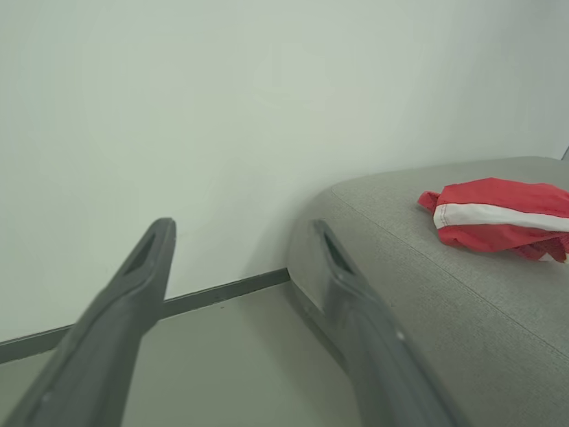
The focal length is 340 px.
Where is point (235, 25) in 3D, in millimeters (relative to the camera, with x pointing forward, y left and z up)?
(492, 72, 285)

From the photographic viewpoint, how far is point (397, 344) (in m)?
0.084

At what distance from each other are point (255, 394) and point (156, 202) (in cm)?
40.5

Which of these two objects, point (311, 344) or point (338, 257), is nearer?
point (338, 257)

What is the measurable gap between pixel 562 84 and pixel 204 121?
129.6 cm

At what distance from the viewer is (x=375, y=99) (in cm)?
73.8

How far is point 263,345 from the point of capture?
714 mm

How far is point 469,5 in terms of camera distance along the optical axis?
74.8 centimetres

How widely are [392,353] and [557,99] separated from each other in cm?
155.1

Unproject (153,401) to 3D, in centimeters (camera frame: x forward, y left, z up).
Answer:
(55.2, 23.0, -33.5)

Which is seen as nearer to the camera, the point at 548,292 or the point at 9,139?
the point at 9,139

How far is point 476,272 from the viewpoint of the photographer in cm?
50.0

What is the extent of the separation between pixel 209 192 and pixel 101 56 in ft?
0.940

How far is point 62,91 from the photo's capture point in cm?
40.0

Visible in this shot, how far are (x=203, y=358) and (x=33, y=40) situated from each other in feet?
1.981

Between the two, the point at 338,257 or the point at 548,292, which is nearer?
the point at 338,257

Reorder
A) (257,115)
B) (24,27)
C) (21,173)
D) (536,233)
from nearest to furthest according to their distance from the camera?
(24,27) < (21,173) < (536,233) < (257,115)

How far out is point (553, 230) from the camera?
0.459 meters

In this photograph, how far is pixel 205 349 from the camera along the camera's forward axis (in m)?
0.670

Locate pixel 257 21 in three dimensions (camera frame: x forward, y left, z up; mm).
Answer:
(507, 42, 297)

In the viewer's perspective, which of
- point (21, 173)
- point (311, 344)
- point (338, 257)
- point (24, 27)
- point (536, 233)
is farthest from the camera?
point (311, 344)

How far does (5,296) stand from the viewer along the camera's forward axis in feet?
1.581

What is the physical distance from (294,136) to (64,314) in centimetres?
56.0
